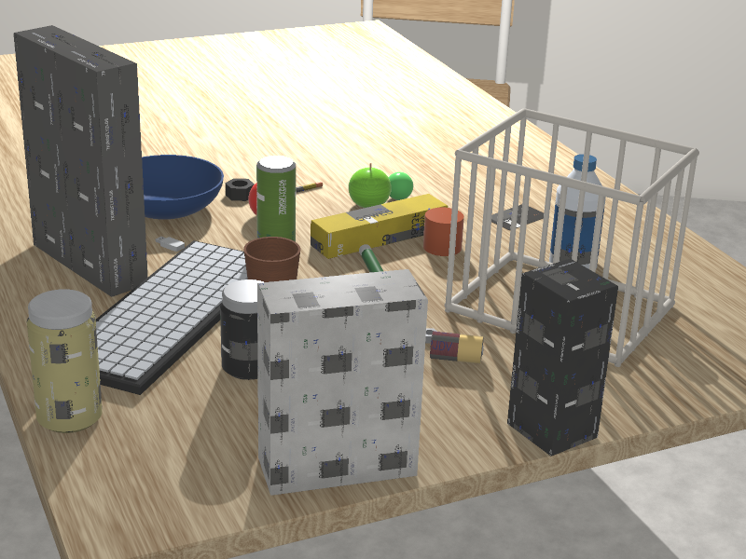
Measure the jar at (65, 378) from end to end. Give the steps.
Physical size ≈ 15.4 cm
Edge pixels: (59, 290), (69, 432)
Apparent size = √((69 − 59)² + (432 − 290)²) = 142 px
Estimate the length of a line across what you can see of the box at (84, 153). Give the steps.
Physical size ≈ 32.4 cm
Edge pixels: (73, 35), (97, 287)
Apparent size = √((97 − 73)² + (287 − 35)²) = 253 px
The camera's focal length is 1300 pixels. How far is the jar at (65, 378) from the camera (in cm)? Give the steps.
Depth = focal length × physical size ÷ apparent size = 1300 × 15.4 ÷ 142 = 141.0 cm
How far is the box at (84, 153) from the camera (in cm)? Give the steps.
Depth = focal length × physical size ÷ apparent size = 1300 × 32.4 ÷ 253 = 166.5 cm
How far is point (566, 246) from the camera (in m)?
1.770
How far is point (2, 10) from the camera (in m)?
4.113
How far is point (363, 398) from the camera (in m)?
1.296
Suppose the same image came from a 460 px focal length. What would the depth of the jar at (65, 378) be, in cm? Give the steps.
Depth = focal length × physical size ÷ apparent size = 460 × 15.4 ÷ 142 = 49.9 cm
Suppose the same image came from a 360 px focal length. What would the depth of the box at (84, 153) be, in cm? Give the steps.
Depth = focal length × physical size ÷ apparent size = 360 × 32.4 ÷ 253 = 46.1 cm
